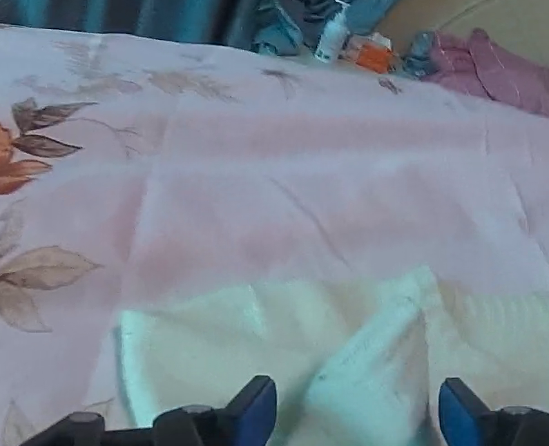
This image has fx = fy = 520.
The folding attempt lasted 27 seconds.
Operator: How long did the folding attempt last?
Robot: 27 seconds
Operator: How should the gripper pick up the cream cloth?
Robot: Pinch the raised fold in the middle gently and lift it slowly.
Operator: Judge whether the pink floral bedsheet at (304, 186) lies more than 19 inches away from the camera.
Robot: no
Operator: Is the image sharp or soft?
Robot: Rather soft
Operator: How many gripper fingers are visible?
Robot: Two
